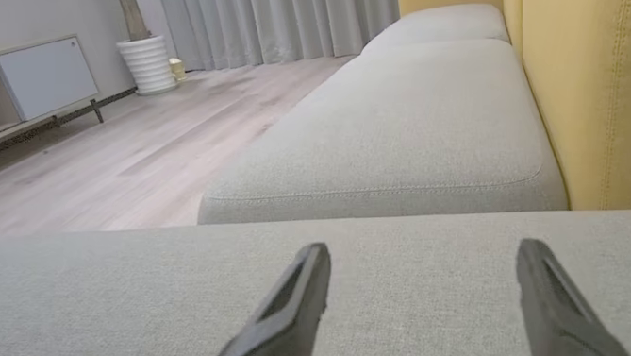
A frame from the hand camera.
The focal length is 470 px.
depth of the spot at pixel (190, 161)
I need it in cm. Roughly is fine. 208 cm.
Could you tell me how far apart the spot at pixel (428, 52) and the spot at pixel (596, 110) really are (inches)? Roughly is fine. 36 in.
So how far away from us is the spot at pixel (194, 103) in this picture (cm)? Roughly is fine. 315 cm.
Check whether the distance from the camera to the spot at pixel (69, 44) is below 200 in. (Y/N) Y.
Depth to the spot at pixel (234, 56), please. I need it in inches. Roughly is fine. 170 in.
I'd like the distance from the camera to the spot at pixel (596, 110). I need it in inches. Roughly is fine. 20 in.
